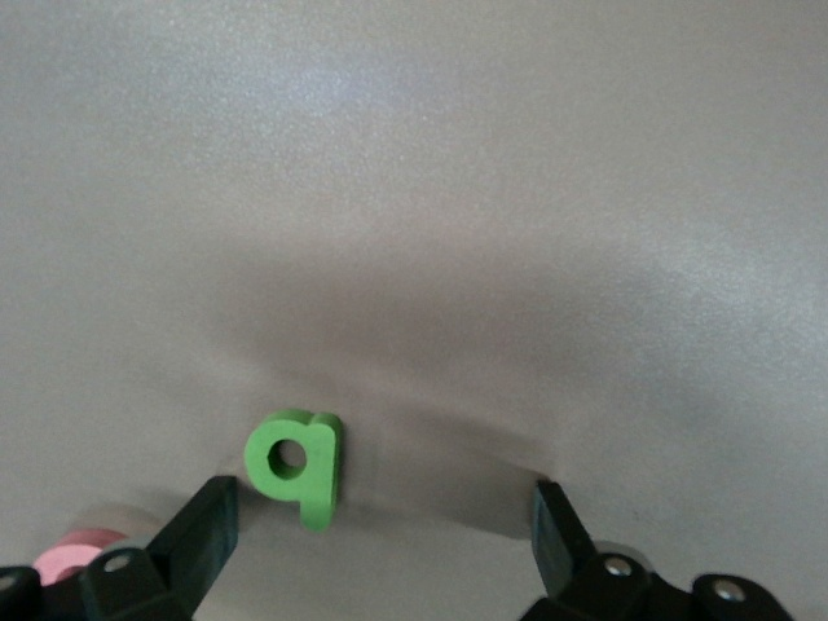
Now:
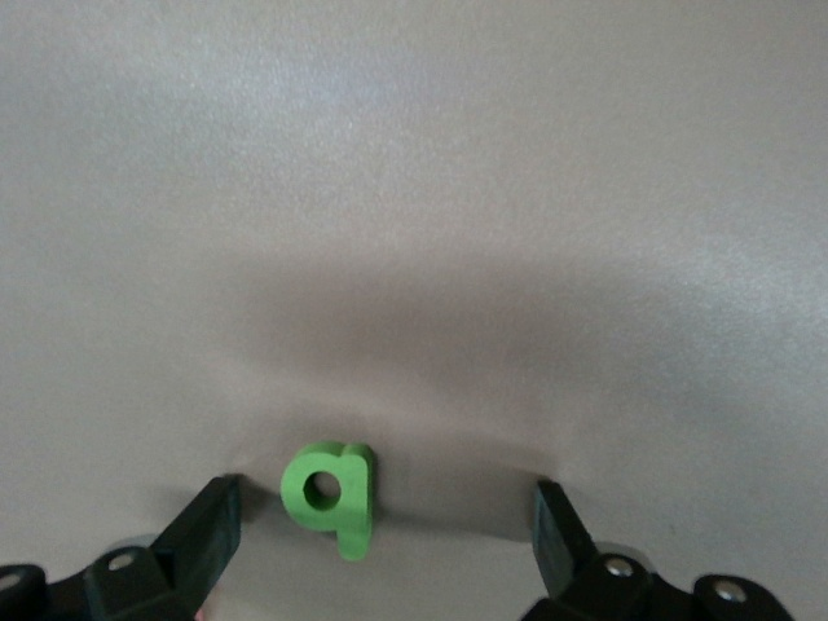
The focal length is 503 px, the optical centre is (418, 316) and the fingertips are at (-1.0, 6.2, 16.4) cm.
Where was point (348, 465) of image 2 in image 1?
[316, 435]
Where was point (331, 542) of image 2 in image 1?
[293, 512]
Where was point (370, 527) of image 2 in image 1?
[335, 499]
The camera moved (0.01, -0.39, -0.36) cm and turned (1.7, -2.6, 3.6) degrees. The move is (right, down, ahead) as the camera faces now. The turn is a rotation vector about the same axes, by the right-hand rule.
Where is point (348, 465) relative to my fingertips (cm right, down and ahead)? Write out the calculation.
Match in image 1: (316, 435)
Lens distortion: small
Without the rotation = (316, 435) rotated by (-1.7, 2.6, -3.6) degrees = (347, 455)
Disparity in y = 455 - 465 = -10 px
Pixels from centre = 455 - 316 = 139 px
Depth = (focal length * move down - pixels from centre * move ahead) / disparity = (503 * (-0.39) - 139 * (-0.36)) / (-10) = (-196.17 - (-50.04)) / (-10) = -146.13 / (-10) = 14.6 cm
Right of the camera = (x - centre x) * depth / focal length = (348 - 418) * 14.6 / 503 = -2.0 cm
Down from the camera = (y - centre y) * depth / focal length = (465 - 316) * 14.6 / 503 = 4.3 cm
Offset = (right, down, depth) - fingertips = (-2.0, 4.3, 14.6) - (-1.0, 6.2, 16.4) = (-1.0, -1.9, -1.8) cm
If I closed now, would that point be between the fingertips? no
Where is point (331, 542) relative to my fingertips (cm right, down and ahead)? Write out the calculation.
Match in image 1: (293, 512)
Lens distortion: small
Without the rotation = (293, 512) rotated by (-1.7, 2.6, -3.6) degrees = (329, 534)
Disparity in y = 534 - 542 = -8 px, too small to triangulate
Estimated depth ~ 14.9 cm
Right of the camera = (x - centre x) * depth / focal length = (331 - 418) * 14.9 / 503 = -2.6 cm
Down from the camera = (y - centre y) * depth / focal length = (542 - 316) * 14.9 / 503 = 6.7 cm
Offset = (right, down, depth) - fingertips = (-2.6, 6.7, 14.9) - (-1.0, 6.2, 16.4) = (-1.6, 0.5, -1.5) cm
If I closed now, would that point be between the fingertips? yes
